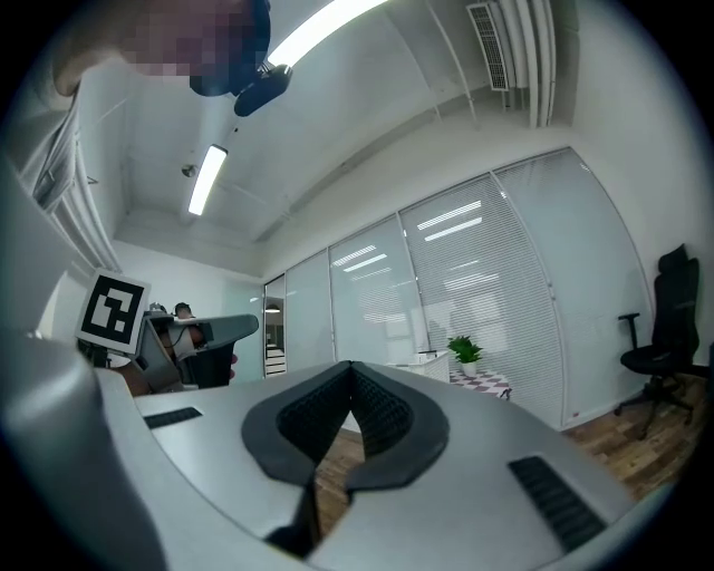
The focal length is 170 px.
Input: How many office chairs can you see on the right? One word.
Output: One
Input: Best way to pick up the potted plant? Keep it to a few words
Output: Grip the pot, not the leaves
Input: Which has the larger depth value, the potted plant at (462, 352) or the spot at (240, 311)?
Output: The spot at (240, 311)
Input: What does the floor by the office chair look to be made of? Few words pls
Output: Wood or wood-look planks
